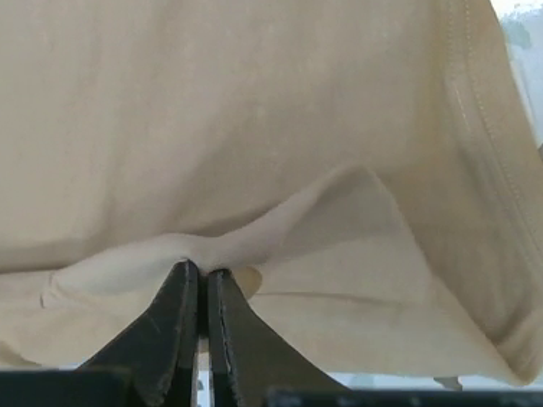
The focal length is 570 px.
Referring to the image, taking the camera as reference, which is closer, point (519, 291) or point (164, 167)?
point (519, 291)

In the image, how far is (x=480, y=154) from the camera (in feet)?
0.879

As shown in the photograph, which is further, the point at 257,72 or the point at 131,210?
the point at 131,210

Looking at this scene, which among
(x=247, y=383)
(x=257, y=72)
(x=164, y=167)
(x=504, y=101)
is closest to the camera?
(x=247, y=383)

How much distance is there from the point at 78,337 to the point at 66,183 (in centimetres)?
9.5

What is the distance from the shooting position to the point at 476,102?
264mm

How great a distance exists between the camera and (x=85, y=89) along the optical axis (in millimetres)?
316

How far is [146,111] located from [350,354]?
0.550ft

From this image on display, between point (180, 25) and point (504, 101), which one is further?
point (180, 25)

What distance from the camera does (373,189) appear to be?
0.893ft

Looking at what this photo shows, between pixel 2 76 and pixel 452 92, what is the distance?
255mm

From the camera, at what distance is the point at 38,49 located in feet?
1.048

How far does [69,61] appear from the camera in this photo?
1.034 feet

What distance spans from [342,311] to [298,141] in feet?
0.283

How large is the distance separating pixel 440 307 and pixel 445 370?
35 millimetres

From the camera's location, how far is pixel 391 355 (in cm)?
28.3

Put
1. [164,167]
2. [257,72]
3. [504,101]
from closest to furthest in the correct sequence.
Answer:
[504,101], [257,72], [164,167]

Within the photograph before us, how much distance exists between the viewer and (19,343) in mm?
349

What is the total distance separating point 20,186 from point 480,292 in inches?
10.56

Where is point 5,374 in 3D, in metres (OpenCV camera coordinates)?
(-0.016, 0.011, 0.033)

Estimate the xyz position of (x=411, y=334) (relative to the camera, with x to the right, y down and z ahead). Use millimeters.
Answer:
(66, 62, 276)

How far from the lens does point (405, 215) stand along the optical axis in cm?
28.2

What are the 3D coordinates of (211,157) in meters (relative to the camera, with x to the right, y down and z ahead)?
(-0.033, -0.025, 0.303)
